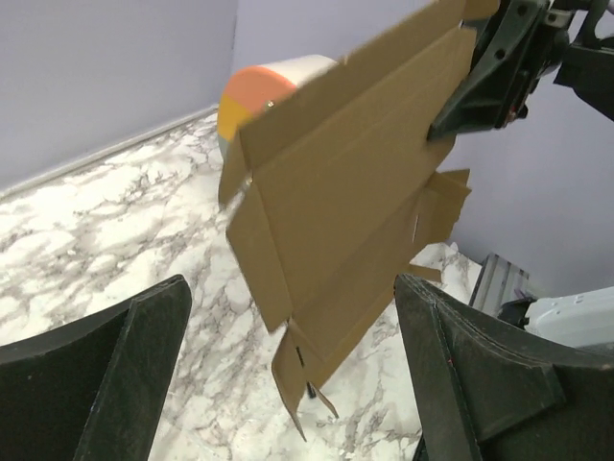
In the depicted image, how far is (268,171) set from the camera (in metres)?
0.178

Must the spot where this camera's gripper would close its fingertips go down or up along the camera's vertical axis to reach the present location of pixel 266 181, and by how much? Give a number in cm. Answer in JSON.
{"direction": "up", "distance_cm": 4.4}

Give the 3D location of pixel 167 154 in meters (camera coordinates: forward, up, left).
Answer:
(0.759, 0.165, 0.290)

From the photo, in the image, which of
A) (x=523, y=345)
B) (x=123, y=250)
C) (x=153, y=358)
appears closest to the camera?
(x=523, y=345)

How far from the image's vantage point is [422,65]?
0.236 m

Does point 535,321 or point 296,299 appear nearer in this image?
point 296,299

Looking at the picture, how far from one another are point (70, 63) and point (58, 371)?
0.685 meters

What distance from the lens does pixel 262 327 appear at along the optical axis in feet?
1.830

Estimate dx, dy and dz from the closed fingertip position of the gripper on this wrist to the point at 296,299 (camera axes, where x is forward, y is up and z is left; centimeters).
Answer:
(10.5, -2.4, 0.2)

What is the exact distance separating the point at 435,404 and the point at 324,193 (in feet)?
0.450

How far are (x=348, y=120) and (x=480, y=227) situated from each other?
68.4 cm

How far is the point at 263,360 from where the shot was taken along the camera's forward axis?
523 millimetres

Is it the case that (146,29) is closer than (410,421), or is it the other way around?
(410,421)

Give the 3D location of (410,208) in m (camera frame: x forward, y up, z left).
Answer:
(0.374, 0.027, -0.099)

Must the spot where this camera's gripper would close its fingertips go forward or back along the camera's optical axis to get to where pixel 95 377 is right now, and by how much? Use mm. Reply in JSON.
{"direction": "back", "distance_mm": 67}

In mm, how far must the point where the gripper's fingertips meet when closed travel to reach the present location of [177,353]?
50

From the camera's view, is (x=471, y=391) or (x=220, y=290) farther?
(x=220, y=290)

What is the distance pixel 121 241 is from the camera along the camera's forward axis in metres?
0.590

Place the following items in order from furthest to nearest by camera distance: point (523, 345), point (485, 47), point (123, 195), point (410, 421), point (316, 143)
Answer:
point (123, 195), point (410, 421), point (485, 47), point (316, 143), point (523, 345)

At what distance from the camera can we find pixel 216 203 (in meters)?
0.703

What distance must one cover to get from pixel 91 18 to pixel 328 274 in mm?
591

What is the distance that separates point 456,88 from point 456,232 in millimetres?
576

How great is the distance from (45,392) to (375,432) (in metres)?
0.508

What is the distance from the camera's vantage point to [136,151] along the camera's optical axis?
74.1cm

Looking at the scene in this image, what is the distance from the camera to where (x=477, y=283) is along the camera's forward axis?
29.48 inches

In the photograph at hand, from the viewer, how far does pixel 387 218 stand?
319 millimetres

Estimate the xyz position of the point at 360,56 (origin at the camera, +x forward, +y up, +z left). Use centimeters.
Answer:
(18.9, 9.1, -2.5)
